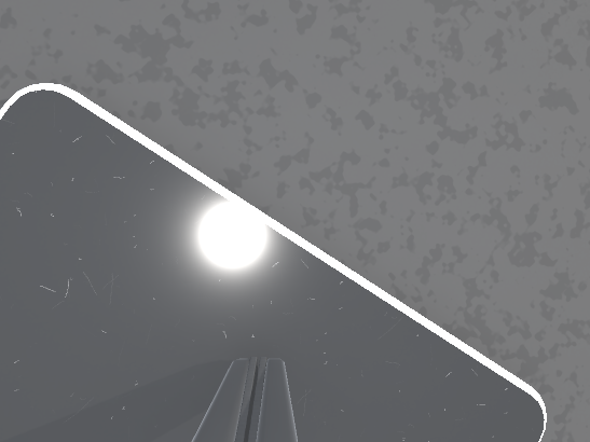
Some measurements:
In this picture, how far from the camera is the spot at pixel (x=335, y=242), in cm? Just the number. 11.5
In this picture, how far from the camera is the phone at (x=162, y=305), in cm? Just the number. 10.1
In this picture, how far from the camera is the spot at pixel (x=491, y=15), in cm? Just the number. 12.1
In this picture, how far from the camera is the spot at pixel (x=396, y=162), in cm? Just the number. 11.7
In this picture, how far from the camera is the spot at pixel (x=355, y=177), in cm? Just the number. 11.6
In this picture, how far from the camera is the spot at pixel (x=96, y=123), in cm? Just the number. 9.8
